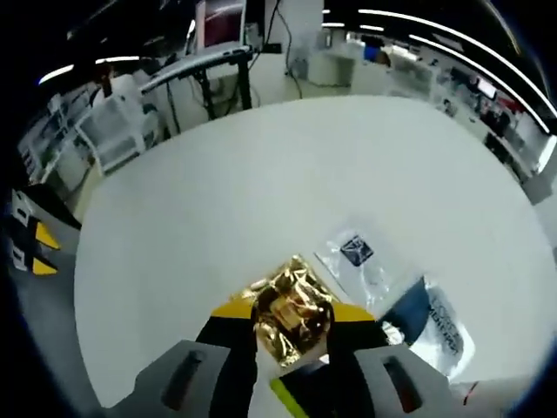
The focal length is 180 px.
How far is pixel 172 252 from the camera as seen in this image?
0.471 feet

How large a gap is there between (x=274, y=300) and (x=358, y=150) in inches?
8.53

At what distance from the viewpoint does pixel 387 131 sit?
0.919 feet

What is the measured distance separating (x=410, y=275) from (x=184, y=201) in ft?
0.780

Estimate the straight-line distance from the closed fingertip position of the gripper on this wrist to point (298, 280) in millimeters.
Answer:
11

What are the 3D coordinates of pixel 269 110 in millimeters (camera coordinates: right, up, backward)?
(-40, 211, -316)

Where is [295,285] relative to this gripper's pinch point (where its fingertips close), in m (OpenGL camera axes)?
(-0.007, 0.006, -0.002)

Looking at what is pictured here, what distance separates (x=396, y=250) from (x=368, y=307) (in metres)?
0.060

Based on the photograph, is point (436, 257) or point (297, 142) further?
point (297, 142)

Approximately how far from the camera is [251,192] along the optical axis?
186mm

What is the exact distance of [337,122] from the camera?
0.285 meters

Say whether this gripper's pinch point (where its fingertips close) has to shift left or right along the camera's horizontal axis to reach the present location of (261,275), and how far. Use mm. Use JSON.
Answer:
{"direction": "left", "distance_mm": 33}

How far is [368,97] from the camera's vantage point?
405 mm

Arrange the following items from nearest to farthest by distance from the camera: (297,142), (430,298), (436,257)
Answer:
1. (430,298)
2. (436,257)
3. (297,142)

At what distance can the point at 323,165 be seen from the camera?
211mm

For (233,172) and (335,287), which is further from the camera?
(233,172)

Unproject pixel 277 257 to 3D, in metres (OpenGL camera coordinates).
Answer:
(-0.010, -0.032, -0.144)

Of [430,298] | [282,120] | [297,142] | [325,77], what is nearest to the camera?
[430,298]

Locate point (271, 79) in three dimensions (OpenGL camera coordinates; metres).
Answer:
(-0.181, 1.390, -1.470)

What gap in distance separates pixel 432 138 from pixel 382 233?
33.2 cm

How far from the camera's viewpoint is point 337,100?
36.3 cm

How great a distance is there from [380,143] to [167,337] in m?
0.356

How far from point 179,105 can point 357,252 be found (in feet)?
5.558

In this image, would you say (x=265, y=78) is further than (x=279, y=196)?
Yes

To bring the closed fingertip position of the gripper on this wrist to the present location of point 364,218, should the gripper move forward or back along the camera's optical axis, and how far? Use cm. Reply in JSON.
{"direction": "forward", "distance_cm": 3.9}

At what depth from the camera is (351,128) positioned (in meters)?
0.274

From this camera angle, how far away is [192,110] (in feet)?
4.007
